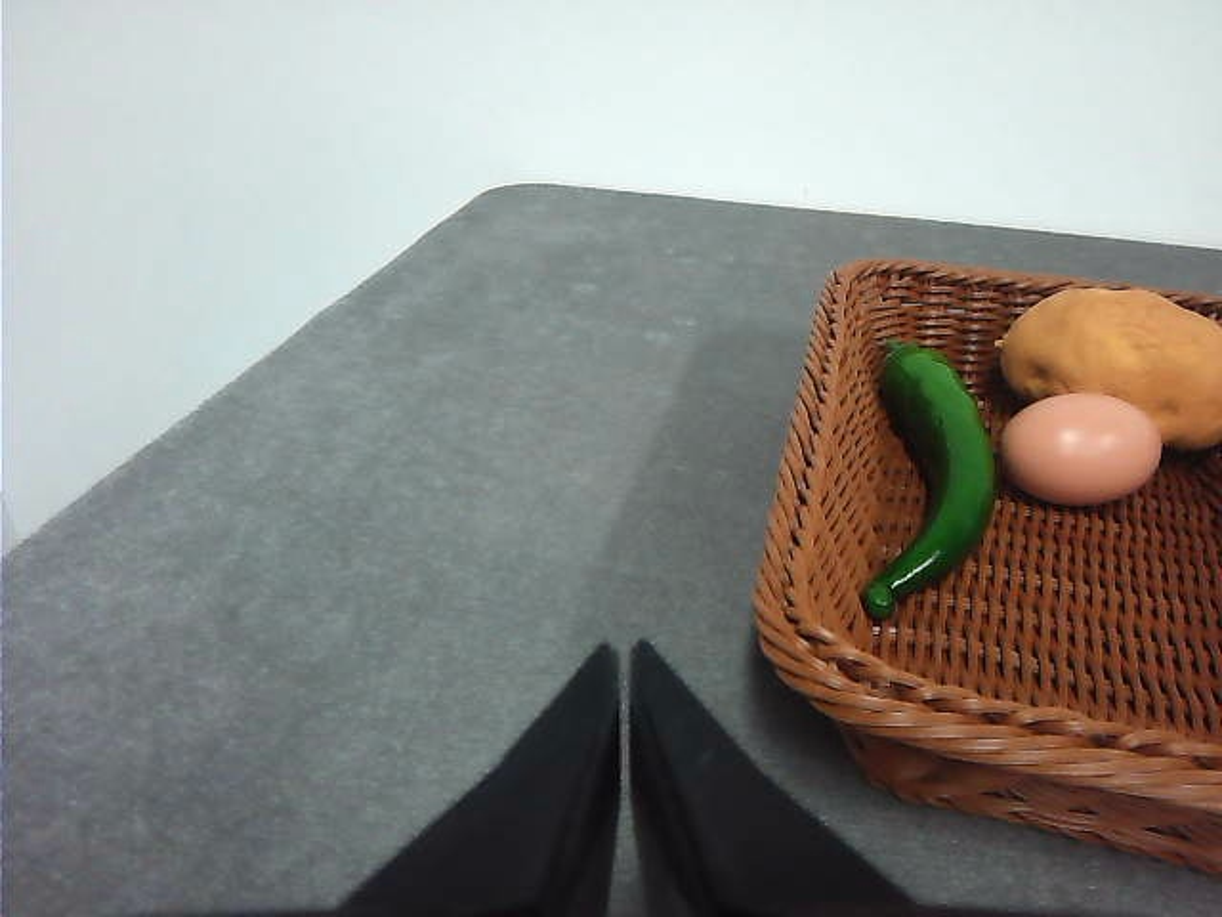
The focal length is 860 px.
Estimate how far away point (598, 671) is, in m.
0.112
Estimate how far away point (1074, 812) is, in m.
0.218
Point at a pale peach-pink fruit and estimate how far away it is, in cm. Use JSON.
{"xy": [1079, 449], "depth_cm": 32.4}
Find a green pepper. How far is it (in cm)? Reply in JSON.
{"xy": [940, 469], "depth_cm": 32.9}
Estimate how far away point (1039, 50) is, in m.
0.615
